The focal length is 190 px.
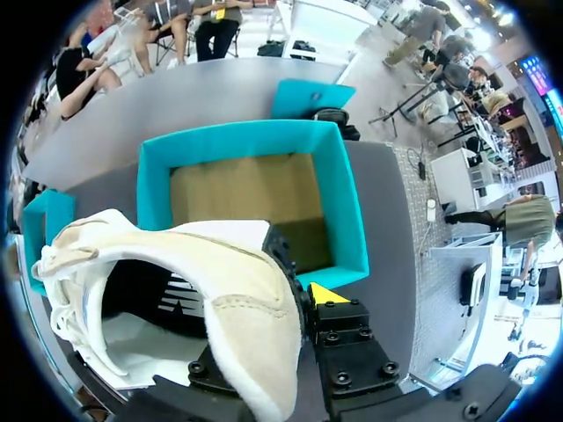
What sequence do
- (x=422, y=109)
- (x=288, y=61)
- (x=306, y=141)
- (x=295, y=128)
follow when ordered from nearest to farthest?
(x=295, y=128) < (x=306, y=141) < (x=288, y=61) < (x=422, y=109)

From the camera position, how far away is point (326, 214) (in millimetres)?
423

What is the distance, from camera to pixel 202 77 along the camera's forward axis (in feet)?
1.853

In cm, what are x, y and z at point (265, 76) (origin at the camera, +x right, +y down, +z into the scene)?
(-13.1, -64.1, 66.0)

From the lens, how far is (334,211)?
1.270ft

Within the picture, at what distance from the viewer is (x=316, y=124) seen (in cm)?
32.2

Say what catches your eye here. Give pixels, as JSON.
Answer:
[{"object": "beige sneaker", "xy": [229, 281]}]

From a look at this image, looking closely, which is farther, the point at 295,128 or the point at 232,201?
the point at 232,201

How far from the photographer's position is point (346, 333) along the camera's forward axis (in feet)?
0.228

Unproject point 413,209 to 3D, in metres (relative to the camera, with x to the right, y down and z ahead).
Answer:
(1.175, -0.065, 1.540)

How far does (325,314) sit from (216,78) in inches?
36.00

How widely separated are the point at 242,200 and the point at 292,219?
4.73 inches

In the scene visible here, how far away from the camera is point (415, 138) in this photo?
172.5 centimetres

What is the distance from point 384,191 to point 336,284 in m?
0.359

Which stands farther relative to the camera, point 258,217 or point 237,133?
point 258,217

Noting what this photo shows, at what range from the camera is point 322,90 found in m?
0.784

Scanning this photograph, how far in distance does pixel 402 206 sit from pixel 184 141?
61.3cm

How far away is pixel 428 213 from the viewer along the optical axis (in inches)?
61.50
